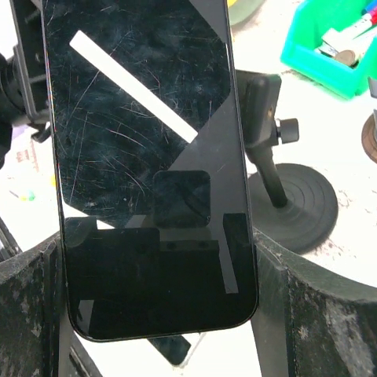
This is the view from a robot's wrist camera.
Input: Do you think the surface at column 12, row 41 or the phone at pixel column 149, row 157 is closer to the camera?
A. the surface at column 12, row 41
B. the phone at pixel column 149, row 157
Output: B. the phone at pixel column 149, row 157
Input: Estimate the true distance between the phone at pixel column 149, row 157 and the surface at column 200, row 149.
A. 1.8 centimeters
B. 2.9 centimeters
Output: A. 1.8 centimeters
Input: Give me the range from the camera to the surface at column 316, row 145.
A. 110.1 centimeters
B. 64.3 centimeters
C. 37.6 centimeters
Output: C. 37.6 centimeters
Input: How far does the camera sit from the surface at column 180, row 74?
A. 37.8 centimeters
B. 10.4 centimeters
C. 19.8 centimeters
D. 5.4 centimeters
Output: B. 10.4 centimeters
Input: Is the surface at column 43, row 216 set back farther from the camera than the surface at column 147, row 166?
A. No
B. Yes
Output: B. Yes
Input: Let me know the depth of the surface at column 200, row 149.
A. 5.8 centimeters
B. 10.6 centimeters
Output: B. 10.6 centimeters
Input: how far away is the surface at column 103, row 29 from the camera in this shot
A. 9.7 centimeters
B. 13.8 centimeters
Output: A. 9.7 centimeters
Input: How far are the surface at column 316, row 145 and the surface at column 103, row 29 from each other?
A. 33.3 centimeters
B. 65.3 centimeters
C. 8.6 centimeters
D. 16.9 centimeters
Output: A. 33.3 centimeters
